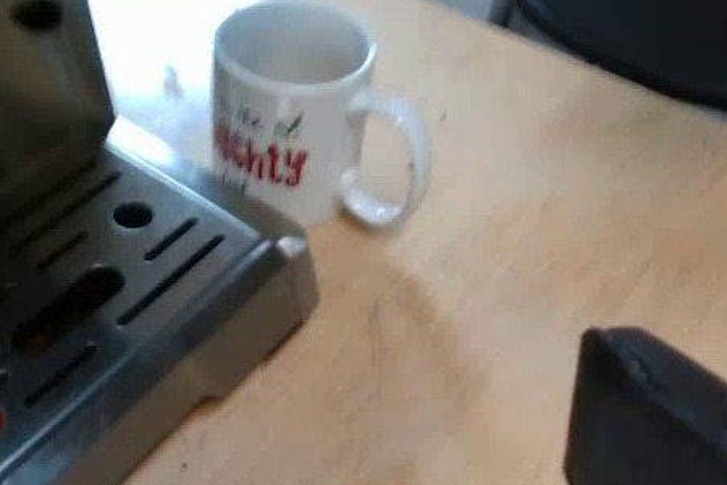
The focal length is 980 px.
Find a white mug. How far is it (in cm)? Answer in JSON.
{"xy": [293, 96], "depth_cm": 44.9}
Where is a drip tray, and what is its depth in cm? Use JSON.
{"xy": [125, 293], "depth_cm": 40.0}
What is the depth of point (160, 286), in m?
0.405
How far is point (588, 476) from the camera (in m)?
0.115
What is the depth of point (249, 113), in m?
0.464
